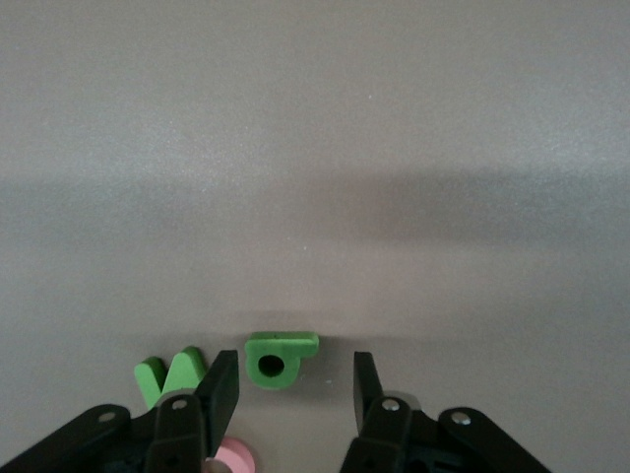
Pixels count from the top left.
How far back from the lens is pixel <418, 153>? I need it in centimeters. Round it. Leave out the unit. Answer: 16
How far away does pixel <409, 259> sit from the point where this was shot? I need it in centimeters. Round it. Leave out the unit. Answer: 17
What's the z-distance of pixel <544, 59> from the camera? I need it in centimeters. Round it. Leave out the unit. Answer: 15
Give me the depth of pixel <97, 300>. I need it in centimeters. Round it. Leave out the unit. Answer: 18
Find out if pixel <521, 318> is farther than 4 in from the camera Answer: Yes.
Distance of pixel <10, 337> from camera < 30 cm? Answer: Yes.
